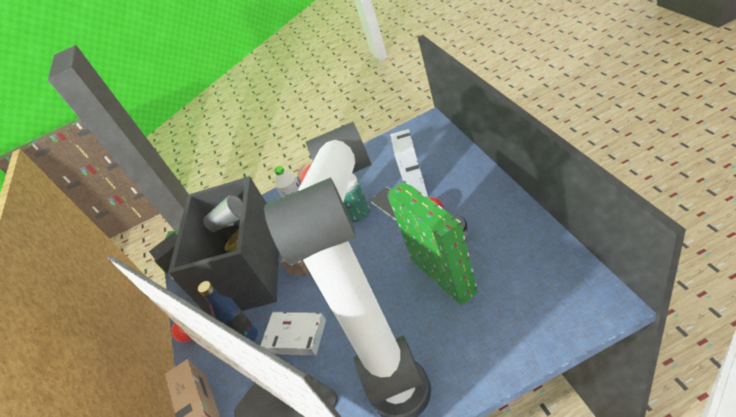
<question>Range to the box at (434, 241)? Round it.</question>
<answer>4 feet</answer>
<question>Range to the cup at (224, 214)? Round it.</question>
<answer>5 feet</answer>
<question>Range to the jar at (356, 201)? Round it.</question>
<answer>5 feet</answer>
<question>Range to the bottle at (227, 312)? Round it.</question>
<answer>4 feet</answer>
